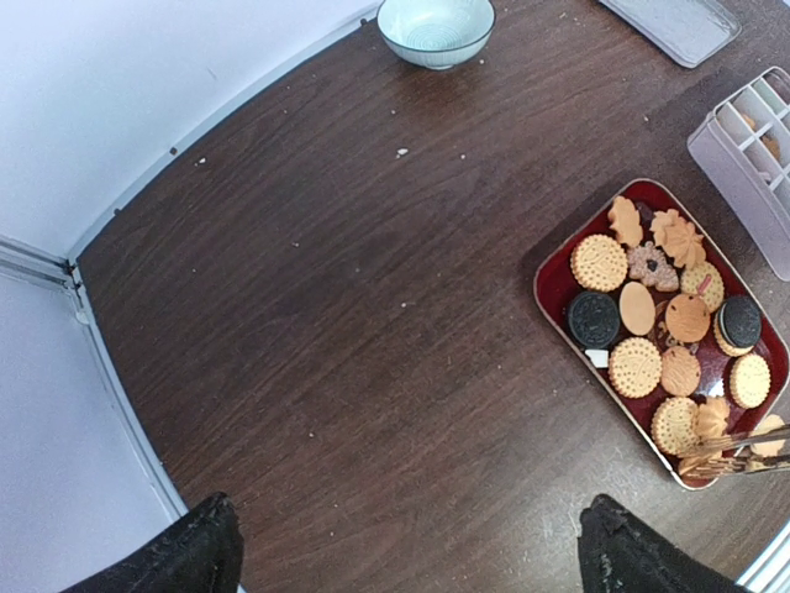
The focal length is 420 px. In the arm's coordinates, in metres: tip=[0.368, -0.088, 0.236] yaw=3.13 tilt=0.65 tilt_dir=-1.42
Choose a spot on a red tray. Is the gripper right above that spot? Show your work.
Red tray: pixel (556, 283)
Going straight down, the gripper lands at: (443, 440)
Offset right in the image ≈ 0.092 m
Offset up in the image ≈ 0.123 m
Image right, in the arm's axes = (cos(yaw), sin(yaw)) = (cos(3.13), sin(3.13)) = (-1.000, 0.012)
Image up, in the arm's axes = (-sin(yaw), cos(yaw)) = (-0.012, -1.000)
Move = offset right × image right + offset up × image up = 0.092 × (-1.000, 0.012) + 0.123 × (-0.012, -1.000) = (-0.093, -0.122) m
New position = tip + move = (0.368, -0.088) + (-0.093, -0.122) = (0.275, -0.210) m
Length of the move = √((-0.093)² + (-0.122)²) = 0.153 m
Lined up (within 0.02 m)? 0.153 ≥ 0.02, so no
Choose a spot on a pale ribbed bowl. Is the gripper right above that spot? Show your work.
Pale ribbed bowl: pixel (435, 33)
Going straight down, the gripper lands at: (443, 440)
Offset right in the image ≈ 0.001 m
Offset up in the image ≈ 0.384 m
Image right, in the arm's axes = (cos(yaw), sin(yaw)) = (cos(3.13), sin(3.13)) = (-1.000, 0.012)
Image up, in the arm's axes = (-sin(yaw), cos(yaw)) = (-0.012, -1.000)
Move = offset right × image right + offset up × image up = 0.001 × (-1.000, 0.012) + 0.384 × (-0.012, -1.000) = (-0.006, -0.384) m
New position = tip + move = (0.368, -0.088) + (-0.006, -0.384) = (0.362, -0.472) m
Length of the move = √((-0.006)² + (-0.384)²) = 0.384 m
Lined up (within 0.02 m)? 0.384 ≥ 0.02, so no
